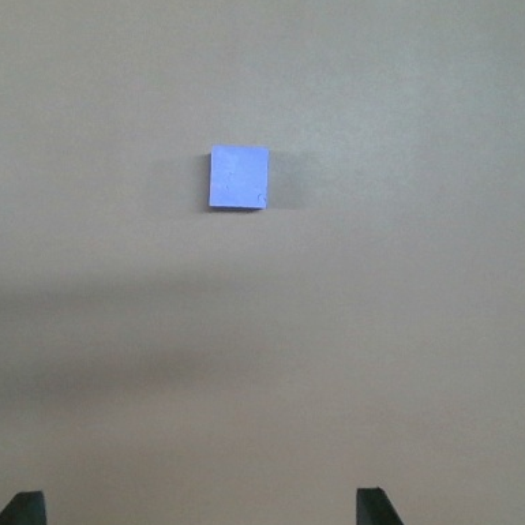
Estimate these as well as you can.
Can you confirm the purple cube at [237, 179] lies to the right of the end effector? (yes/no) -> yes
How far back from the lens is the purple cube at [237, 179]? Tell me briefly. -> Approximately 21.7 inches.
